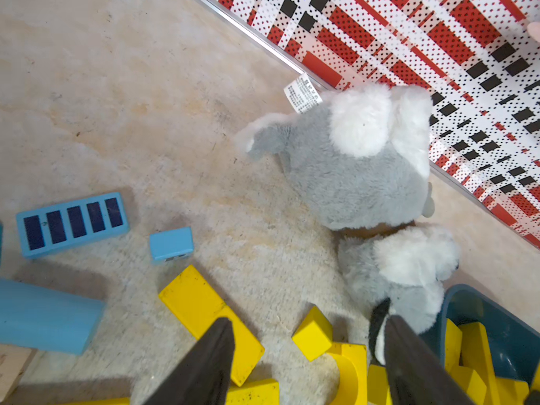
Operator: Estimate the yellow brick located at column 312, row 337's real width, not how big it looks in the image. No need to be exact.
Robot: 4 cm
Operator: Tell me the distance between the blue block located at column 14, row 313 and the yellow brick located at column 312, row 337. No need to be exact.
Robot: 21 cm
Operator: depth of the yellow brick located at column 312, row 337
No need to be exact.
Robot: 25 cm
